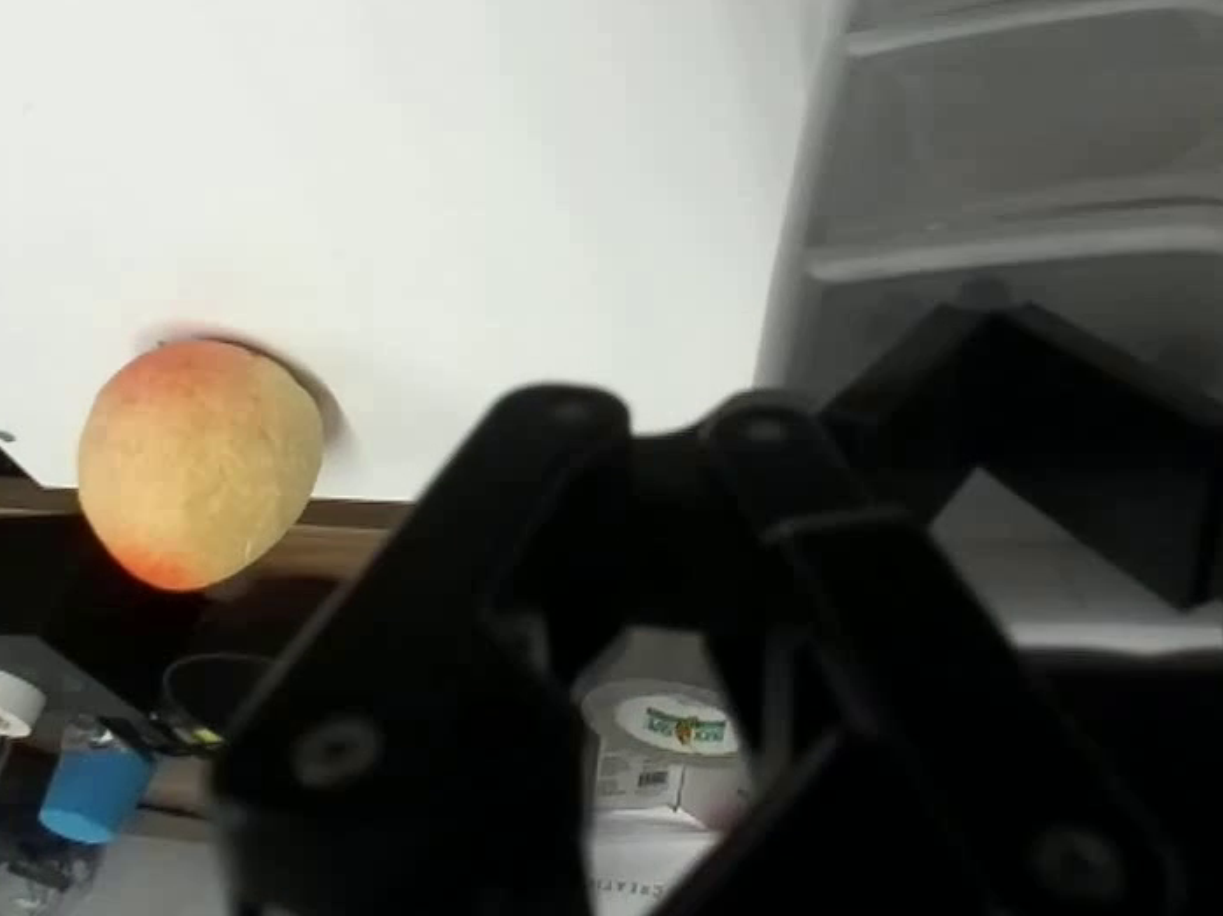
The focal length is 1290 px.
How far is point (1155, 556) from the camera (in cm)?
12.8
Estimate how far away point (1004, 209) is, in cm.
18.2
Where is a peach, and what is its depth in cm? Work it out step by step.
Position in the image: (204, 428)
Opposite edges: (113, 376), (276, 540)
Size in the image = √((276 - 113)² + (540 - 376)²) = 231 px
Physical size ≈ 7.4 cm
Depth = focal length · physical size / size in the image = 1290 · 7.4 / 231 = 41.3 cm
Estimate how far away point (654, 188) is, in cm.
34.8
